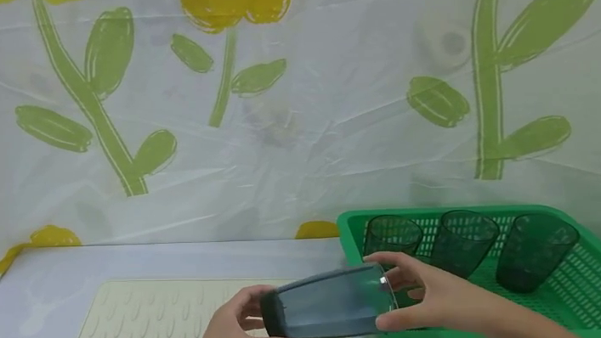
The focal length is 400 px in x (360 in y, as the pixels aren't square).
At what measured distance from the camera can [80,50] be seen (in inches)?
21.49

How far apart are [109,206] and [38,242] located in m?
0.18

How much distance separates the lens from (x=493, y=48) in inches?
26.46

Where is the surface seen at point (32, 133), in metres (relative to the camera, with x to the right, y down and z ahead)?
(-0.427, -0.068, 0.575)

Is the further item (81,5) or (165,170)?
(165,170)

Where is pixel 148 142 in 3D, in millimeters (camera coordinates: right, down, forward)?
(-251, -52, 635)

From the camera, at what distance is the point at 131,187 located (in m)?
0.67

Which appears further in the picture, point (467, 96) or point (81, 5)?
point (467, 96)

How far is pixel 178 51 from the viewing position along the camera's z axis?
1.896 ft

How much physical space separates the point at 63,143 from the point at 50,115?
5.5 centimetres

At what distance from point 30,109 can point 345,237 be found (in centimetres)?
53.7

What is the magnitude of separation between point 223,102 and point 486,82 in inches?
15.79

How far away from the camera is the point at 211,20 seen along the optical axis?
56.7 cm

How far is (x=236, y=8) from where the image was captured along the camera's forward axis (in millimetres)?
569

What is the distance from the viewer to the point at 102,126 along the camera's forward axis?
607mm

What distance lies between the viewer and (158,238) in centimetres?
73.4

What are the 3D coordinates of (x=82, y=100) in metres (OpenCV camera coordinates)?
(-0.337, -0.121, 0.579)

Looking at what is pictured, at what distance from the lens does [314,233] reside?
2.579 ft

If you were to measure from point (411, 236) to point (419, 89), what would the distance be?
25.3 centimetres

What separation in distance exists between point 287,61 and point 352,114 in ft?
0.47
